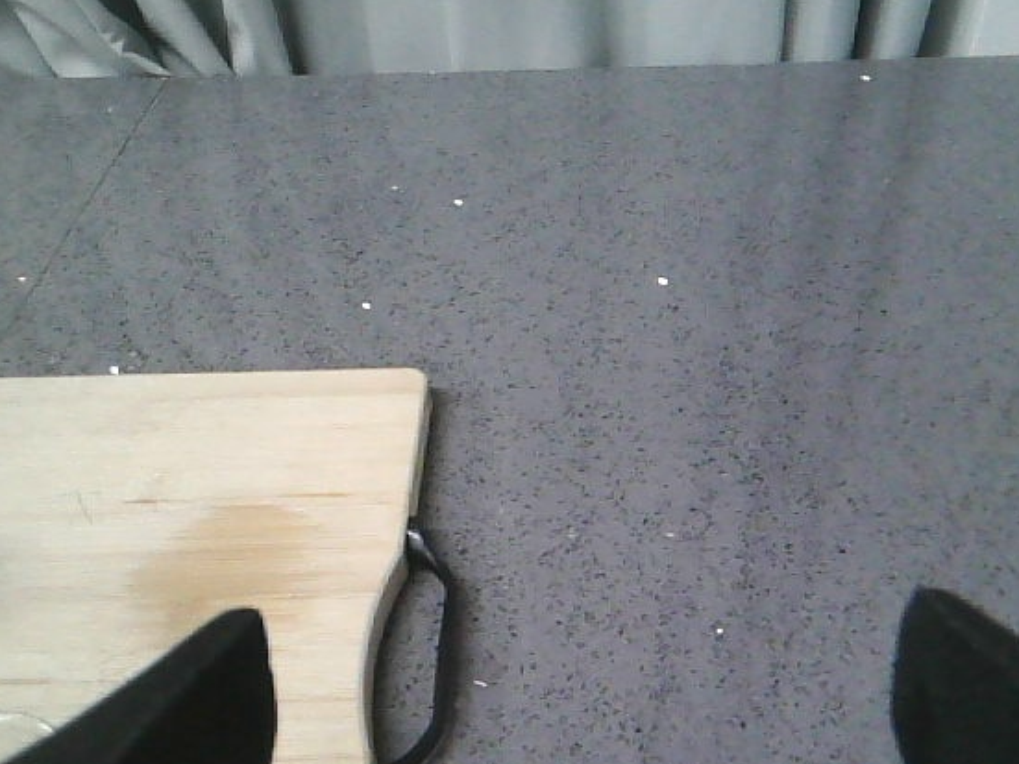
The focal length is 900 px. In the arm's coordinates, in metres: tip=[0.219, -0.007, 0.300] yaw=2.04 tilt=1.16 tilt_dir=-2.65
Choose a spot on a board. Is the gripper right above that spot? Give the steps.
Board: pixel (163, 502)
Where the gripper would land: below the picture
Gap right in the picture ≈ -0.171 m
Gap up in the picture ≈ 0.172 m
Picture right, in the arm's axes = (cos(yaw), sin(yaw)) = (cos(2.04), sin(2.04)) = (-0.452, 0.892)
Picture up, in the arm's axes = (-sin(yaw), cos(yaw)) = (-0.892, -0.452)
Move = gap right · picture right + gap up · picture up = -0.171 · (-0.452, 0.892) + 0.172 · (-0.892, -0.452) = (-0.076, -0.230) m
New position = tip + move = (0.219, -0.007) + (-0.076, -0.230) = (0.143, -0.237) m
Length of the move = √((-0.076)² + (-0.230)²) = 0.242 m
Lined up (within 0.02 m)? 0.242 ≥ 0.02, so no
